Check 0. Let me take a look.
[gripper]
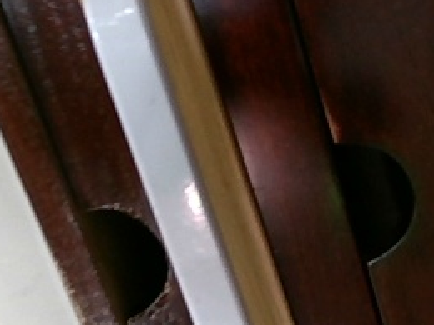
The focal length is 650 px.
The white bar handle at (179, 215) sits 0.173 meters from the camera.
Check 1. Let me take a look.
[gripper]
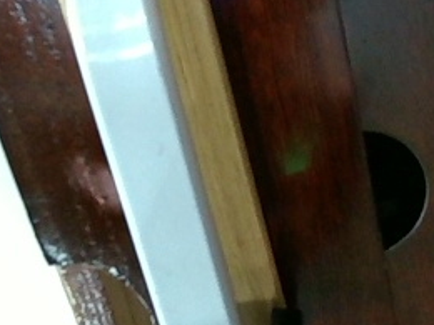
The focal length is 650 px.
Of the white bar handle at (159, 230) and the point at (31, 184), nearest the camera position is the white bar handle at (159, 230).
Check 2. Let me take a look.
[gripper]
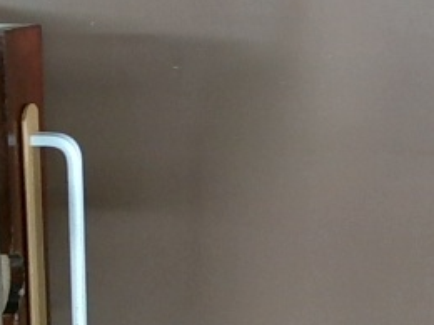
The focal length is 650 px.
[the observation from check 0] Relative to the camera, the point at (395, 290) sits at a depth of 0.213 meters.
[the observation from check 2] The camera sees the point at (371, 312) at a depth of 0.634 meters.
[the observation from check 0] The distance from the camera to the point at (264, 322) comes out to 0.212 meters.
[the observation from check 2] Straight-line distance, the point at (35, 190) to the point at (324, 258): 0.288 meters.
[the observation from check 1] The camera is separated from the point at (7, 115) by 0.147 meters.
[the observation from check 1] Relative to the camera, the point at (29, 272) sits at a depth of 0.214 meters.
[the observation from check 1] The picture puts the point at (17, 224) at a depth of 0.207 meters.
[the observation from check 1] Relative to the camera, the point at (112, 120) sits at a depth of 0.111 meters.
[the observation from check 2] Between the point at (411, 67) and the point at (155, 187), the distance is 0.258 meters.
